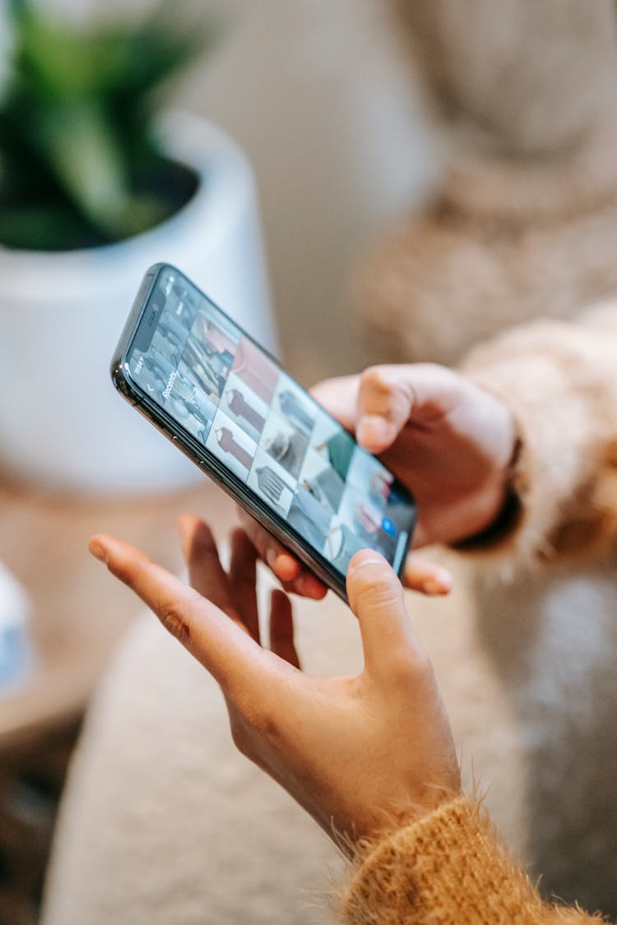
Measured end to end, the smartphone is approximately 136 millimeters.
